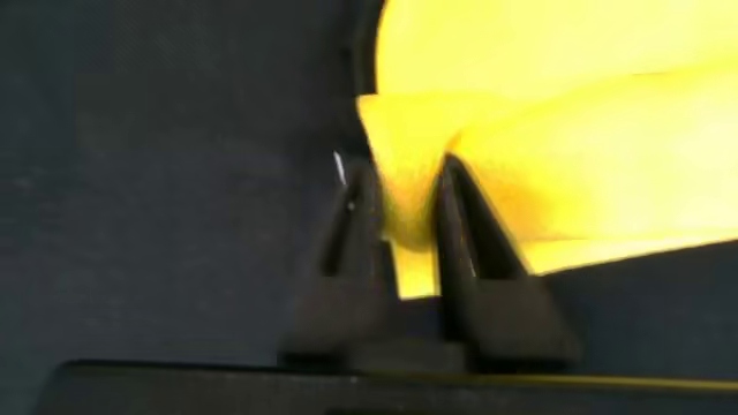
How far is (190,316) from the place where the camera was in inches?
6.53

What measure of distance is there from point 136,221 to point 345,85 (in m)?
0.11

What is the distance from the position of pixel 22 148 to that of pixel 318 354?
165 mm

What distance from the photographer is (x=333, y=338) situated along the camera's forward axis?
0.08 m

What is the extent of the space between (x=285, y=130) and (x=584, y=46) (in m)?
0.14

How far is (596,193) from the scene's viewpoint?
0.17 m

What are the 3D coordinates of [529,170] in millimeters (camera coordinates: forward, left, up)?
(164, -74, 16)

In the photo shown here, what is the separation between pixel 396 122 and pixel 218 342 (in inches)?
4.90

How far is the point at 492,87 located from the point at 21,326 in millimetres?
233

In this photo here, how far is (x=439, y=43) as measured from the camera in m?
0.16

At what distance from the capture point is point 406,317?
17.7 centimetres

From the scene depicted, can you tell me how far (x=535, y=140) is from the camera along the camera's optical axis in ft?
0.54

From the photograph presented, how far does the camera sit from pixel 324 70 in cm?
16.0

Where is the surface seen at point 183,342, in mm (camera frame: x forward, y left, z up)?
(167, 80, -62)

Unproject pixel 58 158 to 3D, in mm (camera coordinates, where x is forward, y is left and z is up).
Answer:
(157, 129, 20)

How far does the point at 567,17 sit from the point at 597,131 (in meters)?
0.05

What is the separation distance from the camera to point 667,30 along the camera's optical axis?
16.5cm

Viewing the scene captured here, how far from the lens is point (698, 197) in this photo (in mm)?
176
